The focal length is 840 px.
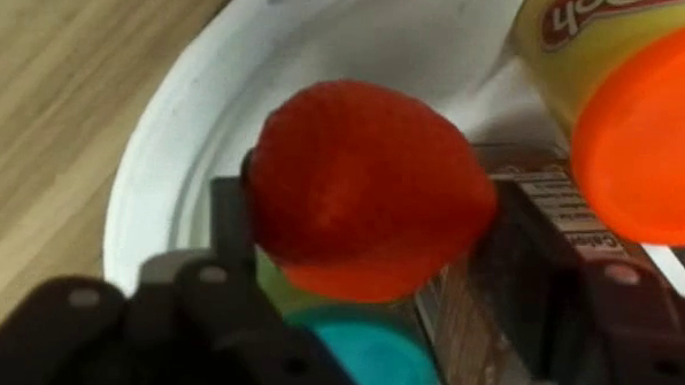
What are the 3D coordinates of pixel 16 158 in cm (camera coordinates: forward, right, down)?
(21.2, -8.6, -0.9)

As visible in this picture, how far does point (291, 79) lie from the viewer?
0.210 meters

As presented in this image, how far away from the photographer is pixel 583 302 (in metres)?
0.127

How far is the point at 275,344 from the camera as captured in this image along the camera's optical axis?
4.03 inches

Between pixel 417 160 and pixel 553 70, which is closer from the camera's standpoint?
pixel 417 160

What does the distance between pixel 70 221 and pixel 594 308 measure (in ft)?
0.494

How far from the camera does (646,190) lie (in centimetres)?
18.1

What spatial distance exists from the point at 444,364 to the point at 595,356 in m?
0.100

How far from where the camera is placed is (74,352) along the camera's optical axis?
104 millimetres

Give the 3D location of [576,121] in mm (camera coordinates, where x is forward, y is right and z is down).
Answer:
(181, 47, -15)

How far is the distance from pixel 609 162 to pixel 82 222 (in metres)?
0.135

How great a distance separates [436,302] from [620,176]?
0.057 m

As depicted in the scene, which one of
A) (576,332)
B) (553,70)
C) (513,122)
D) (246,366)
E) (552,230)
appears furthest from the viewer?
(513,122)

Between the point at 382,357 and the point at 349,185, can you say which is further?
the point at 382,357

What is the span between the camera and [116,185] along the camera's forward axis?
0.199m

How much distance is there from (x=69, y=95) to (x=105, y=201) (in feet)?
0.112

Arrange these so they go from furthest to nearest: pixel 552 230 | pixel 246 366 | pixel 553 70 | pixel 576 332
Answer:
pixel 553 70 → pixel 552 230 → pixel 576 332 → pixel 246 366

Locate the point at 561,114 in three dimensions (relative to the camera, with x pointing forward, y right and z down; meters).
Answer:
(0.191, 0.047, -0.017)

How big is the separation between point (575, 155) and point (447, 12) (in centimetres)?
5.1

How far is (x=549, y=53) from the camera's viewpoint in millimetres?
196

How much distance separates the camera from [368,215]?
0.155 m

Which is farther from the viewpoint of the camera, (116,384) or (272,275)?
(272,275)

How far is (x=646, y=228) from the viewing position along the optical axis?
185 mm
